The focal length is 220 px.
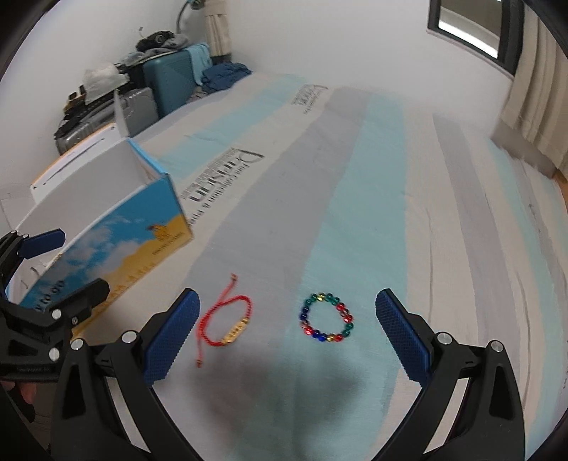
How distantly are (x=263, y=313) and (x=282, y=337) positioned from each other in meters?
0.037

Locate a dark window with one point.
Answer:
[472,32]

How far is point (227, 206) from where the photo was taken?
360 mm

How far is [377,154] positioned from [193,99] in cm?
83.6

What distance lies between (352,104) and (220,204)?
65.9cm

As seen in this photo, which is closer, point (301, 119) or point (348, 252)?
point (348, 252)

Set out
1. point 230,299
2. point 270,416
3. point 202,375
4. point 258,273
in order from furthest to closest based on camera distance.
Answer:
point 258,273 → point 230,299 → point 202,375 → point 270,416

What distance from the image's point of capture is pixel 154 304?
0.770 feet

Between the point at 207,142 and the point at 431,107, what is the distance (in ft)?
3.184

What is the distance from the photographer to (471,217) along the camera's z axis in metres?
0.385

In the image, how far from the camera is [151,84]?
2.078 feet

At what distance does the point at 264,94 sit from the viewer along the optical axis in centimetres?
75.5

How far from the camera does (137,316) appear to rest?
220 mm

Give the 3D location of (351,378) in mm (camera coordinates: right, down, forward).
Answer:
(69, 164, 195)

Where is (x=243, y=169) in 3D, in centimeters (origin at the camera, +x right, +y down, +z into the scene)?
(-9.6, -12.7, 43.7)

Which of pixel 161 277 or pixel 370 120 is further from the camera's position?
pixel 370 120

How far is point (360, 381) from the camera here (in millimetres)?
192

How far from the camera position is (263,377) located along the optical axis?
0.641 feet
